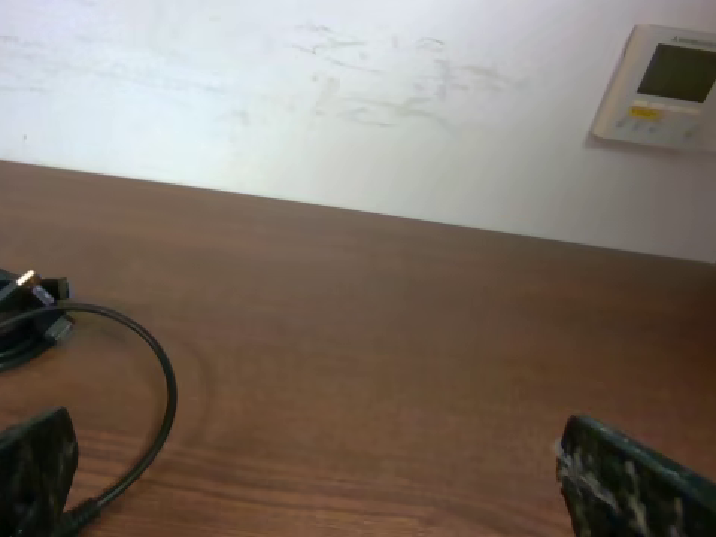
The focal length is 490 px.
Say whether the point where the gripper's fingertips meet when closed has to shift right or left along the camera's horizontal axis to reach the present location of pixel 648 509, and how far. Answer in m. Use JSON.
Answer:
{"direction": "right", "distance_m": 0.051}

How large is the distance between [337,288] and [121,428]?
239mm

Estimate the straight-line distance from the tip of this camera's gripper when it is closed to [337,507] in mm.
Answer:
202

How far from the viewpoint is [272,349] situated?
0.374 metres

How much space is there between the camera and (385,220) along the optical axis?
0.635m

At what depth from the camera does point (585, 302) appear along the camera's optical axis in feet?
1.790

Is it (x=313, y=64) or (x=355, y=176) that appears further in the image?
(x=355, y=176)

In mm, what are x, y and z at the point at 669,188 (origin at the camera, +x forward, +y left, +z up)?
(654, -396, 102)

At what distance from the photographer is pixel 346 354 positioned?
38.9 cm

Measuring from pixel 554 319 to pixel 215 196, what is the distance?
0.415 meters

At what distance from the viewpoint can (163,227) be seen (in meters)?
0.509

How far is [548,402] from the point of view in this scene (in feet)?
1.278

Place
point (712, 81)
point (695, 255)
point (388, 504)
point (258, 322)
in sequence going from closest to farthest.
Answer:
point (388, 504), point (258, 322), point (712, 81), point (695, 255)

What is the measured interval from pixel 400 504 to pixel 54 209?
0.463 m

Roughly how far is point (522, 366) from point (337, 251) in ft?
0.727

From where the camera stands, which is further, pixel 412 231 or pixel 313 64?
pixel 412 231

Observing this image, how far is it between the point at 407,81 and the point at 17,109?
473mm

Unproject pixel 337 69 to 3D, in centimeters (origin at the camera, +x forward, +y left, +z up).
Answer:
(55.5, 2.4, 22.9)

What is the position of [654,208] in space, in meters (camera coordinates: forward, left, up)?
(0.667, -0.385, 0.079)

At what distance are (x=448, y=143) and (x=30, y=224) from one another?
0.479 m

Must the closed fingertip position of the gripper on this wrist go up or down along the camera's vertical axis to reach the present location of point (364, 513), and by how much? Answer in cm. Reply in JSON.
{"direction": "down", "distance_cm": 10.3}

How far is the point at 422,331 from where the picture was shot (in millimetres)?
437

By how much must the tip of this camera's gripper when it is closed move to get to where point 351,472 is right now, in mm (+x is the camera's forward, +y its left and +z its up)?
(198, -5, -89)

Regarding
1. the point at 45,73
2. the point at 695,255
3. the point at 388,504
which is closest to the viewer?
the point at 388,504

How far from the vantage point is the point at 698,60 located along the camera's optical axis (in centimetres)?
56.9

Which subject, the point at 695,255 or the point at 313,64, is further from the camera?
the point at 695,255

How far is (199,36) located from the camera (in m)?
0.528
